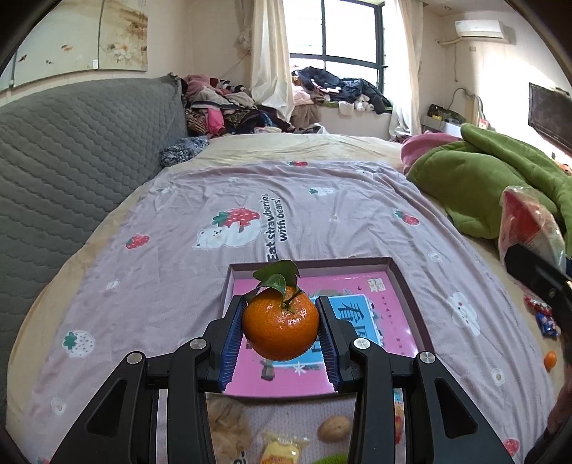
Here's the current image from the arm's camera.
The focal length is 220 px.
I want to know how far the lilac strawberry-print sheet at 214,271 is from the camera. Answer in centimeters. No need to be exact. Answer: It's 40 centimeters away.
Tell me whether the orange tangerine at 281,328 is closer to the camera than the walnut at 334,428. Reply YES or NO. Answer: YES
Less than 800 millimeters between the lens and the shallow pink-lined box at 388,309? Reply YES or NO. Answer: YES
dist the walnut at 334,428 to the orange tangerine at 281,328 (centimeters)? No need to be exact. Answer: About 19 centimeters.
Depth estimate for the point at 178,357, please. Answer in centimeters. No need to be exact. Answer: 7 centimeters.
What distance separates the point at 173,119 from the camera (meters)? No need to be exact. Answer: 1.15 meters.
